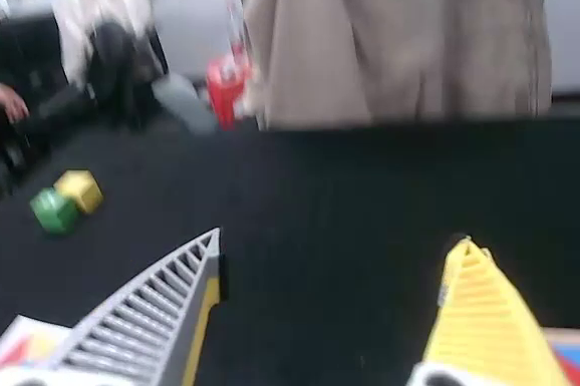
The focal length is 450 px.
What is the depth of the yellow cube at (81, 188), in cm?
61.0
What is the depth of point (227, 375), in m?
0.328
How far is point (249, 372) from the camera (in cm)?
32.5
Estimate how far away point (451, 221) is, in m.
0.386
